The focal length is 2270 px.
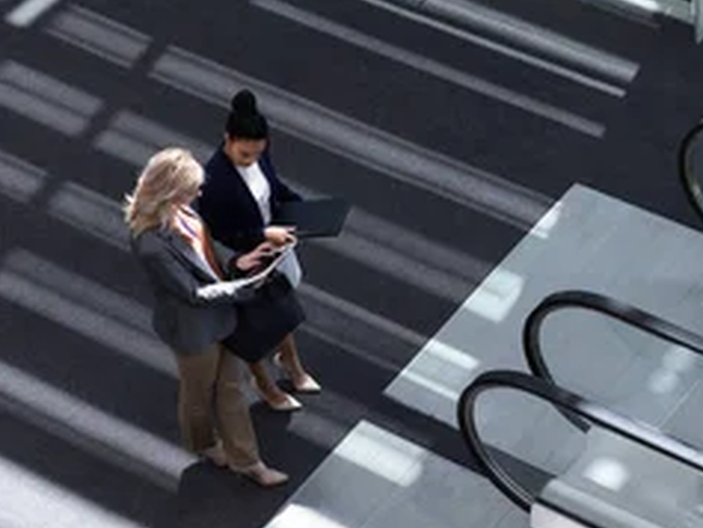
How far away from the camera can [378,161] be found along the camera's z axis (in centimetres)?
1039

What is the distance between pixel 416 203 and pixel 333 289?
24.2 inches

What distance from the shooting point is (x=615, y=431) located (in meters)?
7.92

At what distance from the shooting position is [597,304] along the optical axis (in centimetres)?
822

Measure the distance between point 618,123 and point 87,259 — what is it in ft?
8.17

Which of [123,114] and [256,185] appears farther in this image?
[123,114]

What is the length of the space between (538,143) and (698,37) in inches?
40.6

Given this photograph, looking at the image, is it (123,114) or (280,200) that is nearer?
(280,200)

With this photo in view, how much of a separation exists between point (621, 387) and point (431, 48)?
278cm

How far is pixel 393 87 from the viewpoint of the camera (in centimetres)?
1077

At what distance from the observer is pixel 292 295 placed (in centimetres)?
863

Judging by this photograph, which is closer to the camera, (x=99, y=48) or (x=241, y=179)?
(x=241, y=179)

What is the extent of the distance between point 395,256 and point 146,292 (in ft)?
3.57

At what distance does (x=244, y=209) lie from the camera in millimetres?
8386

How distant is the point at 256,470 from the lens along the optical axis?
29.6 feet

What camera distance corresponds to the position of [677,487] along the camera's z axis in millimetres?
8065

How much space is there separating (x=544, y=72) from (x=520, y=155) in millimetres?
592

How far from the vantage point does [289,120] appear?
34.9 ft

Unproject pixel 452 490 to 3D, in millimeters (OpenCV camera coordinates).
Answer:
(400, 903, 9007)

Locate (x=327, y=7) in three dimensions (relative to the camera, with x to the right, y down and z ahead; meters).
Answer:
(-0.11, -1.26, 11.26)

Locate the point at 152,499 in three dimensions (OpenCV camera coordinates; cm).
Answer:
(-79, 94, 911)
